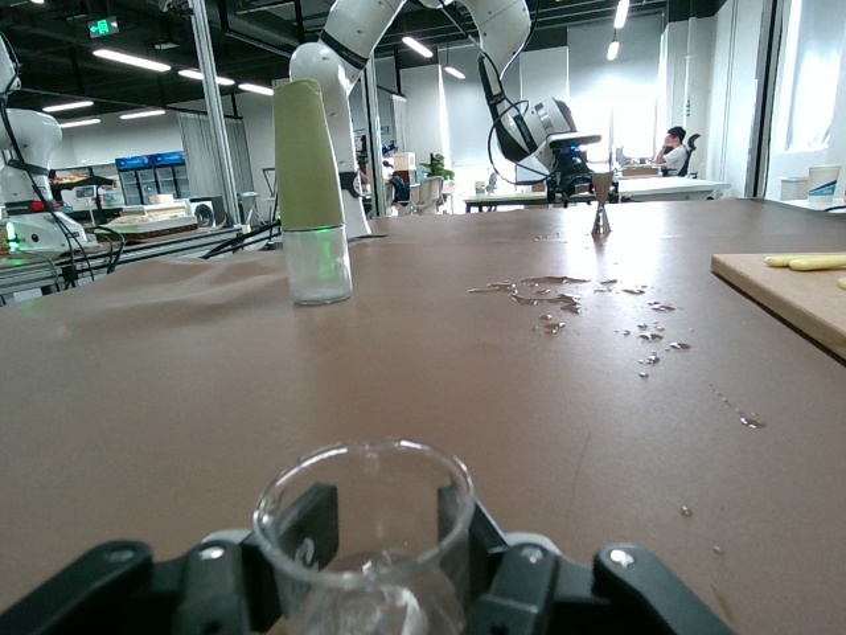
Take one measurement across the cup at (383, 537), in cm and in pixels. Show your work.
Real size ≈ 5.0 cm
Edge pixels: (257, 537), (468, 537)
Size in pixels = 468 - 257 = 211 px
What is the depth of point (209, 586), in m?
0.103
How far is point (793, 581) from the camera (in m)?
0.158
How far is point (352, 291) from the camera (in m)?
0.597
